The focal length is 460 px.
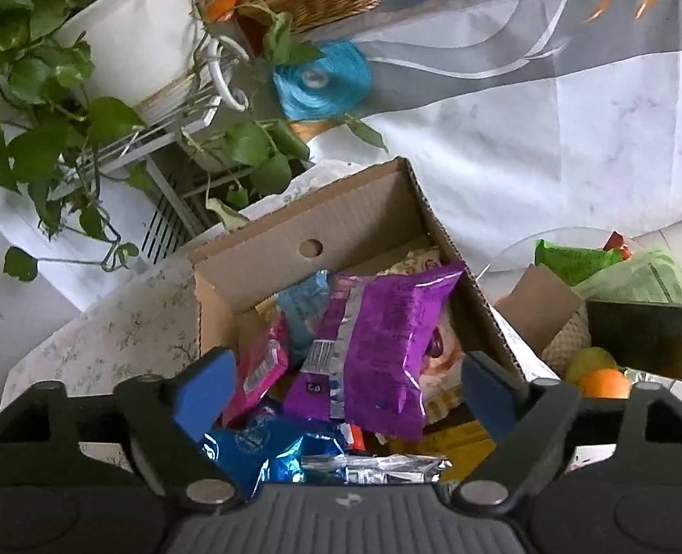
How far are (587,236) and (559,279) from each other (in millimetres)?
166

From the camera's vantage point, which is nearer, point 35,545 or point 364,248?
point 35,545

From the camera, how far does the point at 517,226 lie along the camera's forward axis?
0.612 meters

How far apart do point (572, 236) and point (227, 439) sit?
0.555m

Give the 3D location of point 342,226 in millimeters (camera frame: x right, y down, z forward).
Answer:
(1, -41, 372)

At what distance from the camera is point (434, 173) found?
0.555 meters

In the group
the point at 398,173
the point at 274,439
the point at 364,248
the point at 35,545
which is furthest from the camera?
the point at 364,248

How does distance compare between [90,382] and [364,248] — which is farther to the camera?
[90,382]

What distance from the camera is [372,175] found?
348 millimetres

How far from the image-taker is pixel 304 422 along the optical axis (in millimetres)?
237

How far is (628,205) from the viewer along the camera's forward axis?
1.901ft

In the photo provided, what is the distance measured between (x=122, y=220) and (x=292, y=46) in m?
0.405

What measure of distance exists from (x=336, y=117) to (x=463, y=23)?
0.592 ft

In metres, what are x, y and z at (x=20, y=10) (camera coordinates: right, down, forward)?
(-0.284, -0.228, 0.282)

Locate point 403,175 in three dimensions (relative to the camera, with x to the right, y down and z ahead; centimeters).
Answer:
(4.9, -7.8, 35.0)

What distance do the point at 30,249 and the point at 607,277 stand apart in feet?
2.257

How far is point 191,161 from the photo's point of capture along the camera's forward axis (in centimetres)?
76.6

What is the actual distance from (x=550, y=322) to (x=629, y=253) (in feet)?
0.443

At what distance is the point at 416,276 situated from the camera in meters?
0.273

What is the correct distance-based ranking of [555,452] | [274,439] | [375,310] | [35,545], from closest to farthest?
[35,545] < [555,452] < [274,439] < [375,310]

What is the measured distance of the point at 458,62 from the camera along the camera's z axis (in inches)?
17.46

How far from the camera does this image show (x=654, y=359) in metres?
0.389

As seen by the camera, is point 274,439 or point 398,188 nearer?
point 274,439
